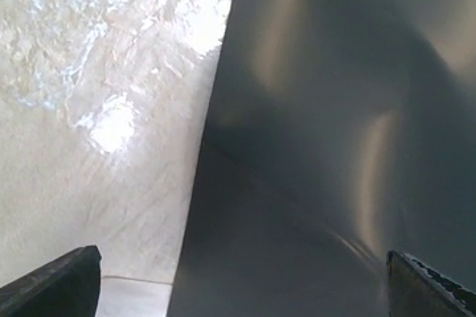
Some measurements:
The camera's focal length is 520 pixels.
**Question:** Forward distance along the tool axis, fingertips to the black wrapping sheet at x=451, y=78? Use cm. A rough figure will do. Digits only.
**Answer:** 12

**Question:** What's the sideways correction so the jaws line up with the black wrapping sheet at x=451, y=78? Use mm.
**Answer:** 99 to the right

